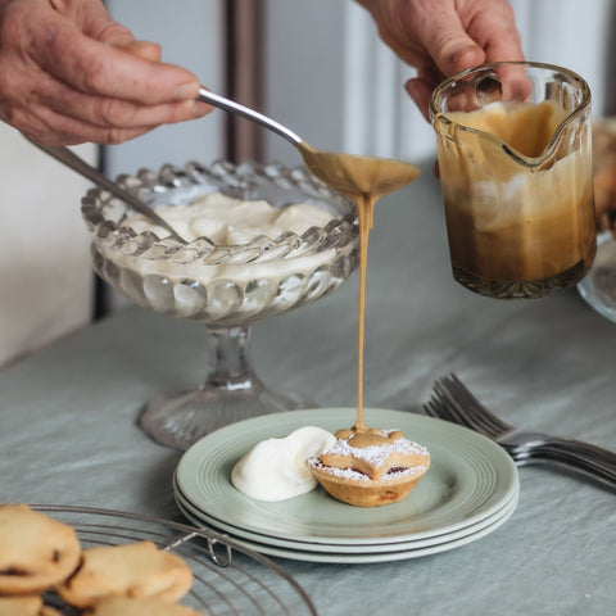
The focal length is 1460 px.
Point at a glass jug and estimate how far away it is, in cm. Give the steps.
Location: (517, 177)
Edge pixels: (507, 62), (525, 295)
Size in pixels = √((525 − 507)² + (295 − 62)²) = 234 px
True size ≈ 13.1 cm
Depth = focal length × true size ÷ size in pixels = 1460 × 13.1 ÷ 234 = 81.7 cm
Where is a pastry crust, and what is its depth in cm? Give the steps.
Location: (127, 575)
Edge pixels: (57, 587), (190, 570)
Size in pixels = √((190 − 57)² + (587 − 570)²) = 134 px
True size ≈ 6.0 cm
Depth = focal length × true size ÷ size in pixels = 1460 × 6.0 ÷ 134 = 65.4 cm
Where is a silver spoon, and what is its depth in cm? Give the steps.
Location: (329, 163)
Edge pixels: (198, 96), (401, 186)
Size in pixels = √((401 − 198)² + (186 − 96)²) = 222 px
True size ≈ 12.0 cm
Depth = focal length × true size ÷ size in pixels = 1460 × 12.0 ÷ 222 = 78.9 cm
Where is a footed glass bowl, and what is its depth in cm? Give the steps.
Location: (221, 279)
Edge pixels: (185, 448), (244, 163)
Size in pixels = √((244 − 185)² + (448 − 163)²) = 291 px
True size ≈ 17.6 cm
Depth = focal length × true size ÷ size in pixels = 1460 × 17.6 ÷ 291 = 88.3 cm
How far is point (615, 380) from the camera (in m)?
0.98
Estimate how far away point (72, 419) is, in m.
0.94
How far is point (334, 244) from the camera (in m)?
0.88
